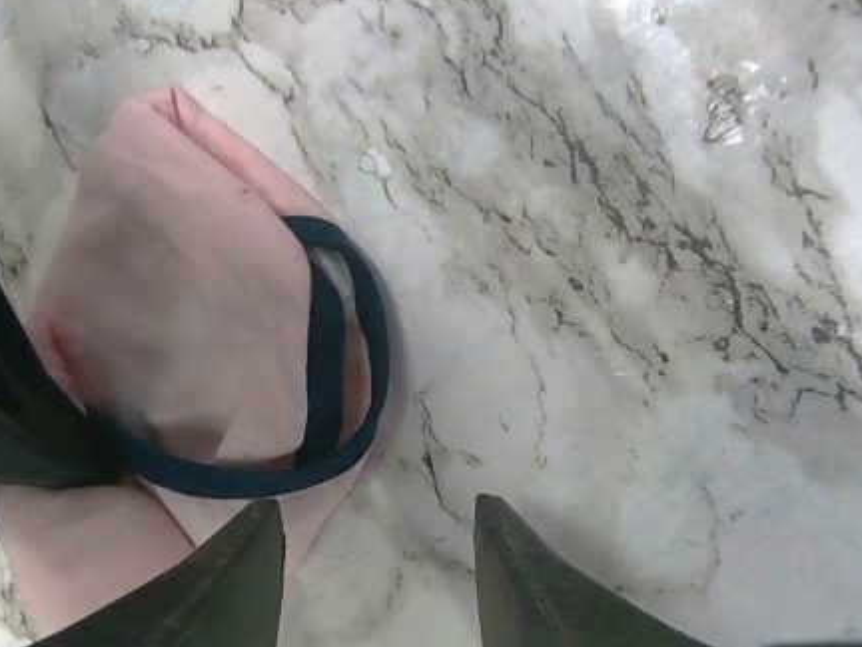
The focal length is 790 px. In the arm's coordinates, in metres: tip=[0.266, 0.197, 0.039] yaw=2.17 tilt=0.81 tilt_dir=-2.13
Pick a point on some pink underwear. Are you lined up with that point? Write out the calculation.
Pink underwear: pixel (194, 288)
Where the gripper would land if it went straight down: (428, 483)
Error right in the image ≈ -0.051 m
Error up in the image ≈ 0.044 m
Image right, in the arm's axes = (cos(yaw), sin(yaw)) = (cos(2.17), sin(2.17)) = (-0.564, 0.826)
Image up, in the arm's axes = (-sin(yaw), cos(yaw)) = (-0.826, -0.564)
Move = error right × image right + error up × image up = -0.051 × (-0.564, 0.826) + 0.044 × (-0.826, -0.564) = (-0.008, -0.067) m
Goal = tip + move = (0.266, 0.197) + (-0.008, -0.067) = (0.258, 0.130) m
Distance to move = √((-0.008)² + (-0.067)²) = 0.067 m
Lined up (within 0.02 m)? 0.067 ≥ 0.02, so no
